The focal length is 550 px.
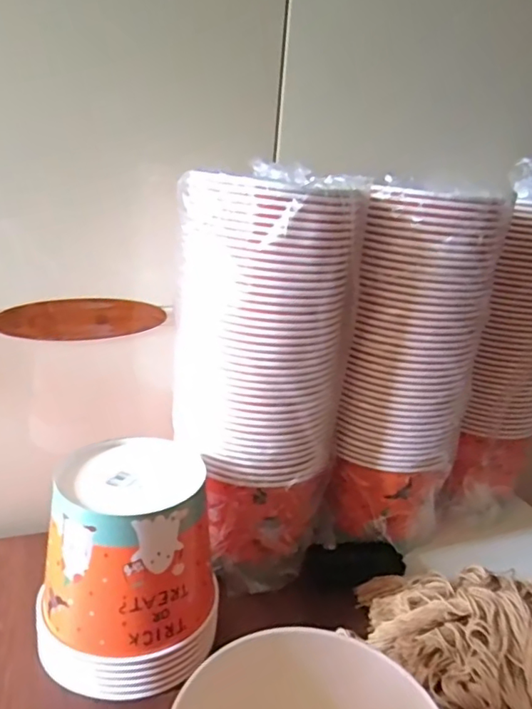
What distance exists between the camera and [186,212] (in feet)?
1.713

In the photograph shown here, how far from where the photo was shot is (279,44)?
24.78 inches

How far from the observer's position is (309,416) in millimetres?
555

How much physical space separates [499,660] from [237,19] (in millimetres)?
707

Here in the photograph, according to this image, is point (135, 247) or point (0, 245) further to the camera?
point (135, 247)

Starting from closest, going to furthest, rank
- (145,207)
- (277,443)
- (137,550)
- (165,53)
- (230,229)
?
(137,550), (230,229), (277,443), (165,53), (145,207)

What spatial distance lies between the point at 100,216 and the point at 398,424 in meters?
0.444

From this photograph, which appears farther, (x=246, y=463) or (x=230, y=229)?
(x=246, y=463)

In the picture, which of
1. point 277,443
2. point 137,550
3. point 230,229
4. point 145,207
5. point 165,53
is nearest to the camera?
point 137,550

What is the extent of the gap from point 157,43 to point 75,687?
671 millimetres

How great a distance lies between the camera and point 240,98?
66.2 cm

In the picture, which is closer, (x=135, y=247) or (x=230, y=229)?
(x=230, y=229)

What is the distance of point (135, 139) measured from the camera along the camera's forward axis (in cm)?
67.8

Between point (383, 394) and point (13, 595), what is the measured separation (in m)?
0.441

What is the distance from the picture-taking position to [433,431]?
61.5 centimetres

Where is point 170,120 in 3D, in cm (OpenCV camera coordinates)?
(-11.8, -28.7, 67.5)

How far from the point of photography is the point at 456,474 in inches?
29.09

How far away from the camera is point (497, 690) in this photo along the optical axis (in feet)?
1.528

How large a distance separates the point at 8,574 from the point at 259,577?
0.274 m

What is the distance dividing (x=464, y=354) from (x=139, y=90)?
1.604 feet

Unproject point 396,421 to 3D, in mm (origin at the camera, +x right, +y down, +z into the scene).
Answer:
(143, 74, 600)

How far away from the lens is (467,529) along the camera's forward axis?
2.493 ft

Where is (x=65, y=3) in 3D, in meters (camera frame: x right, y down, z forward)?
(-0.218, -0.382, 0.598)
